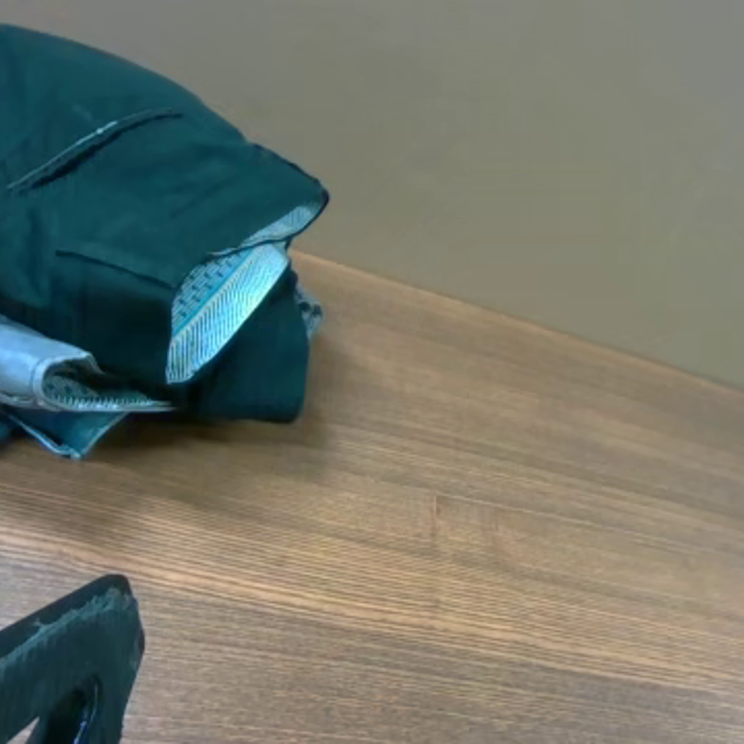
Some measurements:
Question: In this image, how far are the gripper's fingertips from the dark garment @ (25,168)? Tell me briefly.
Answer: approx 318 millimetres

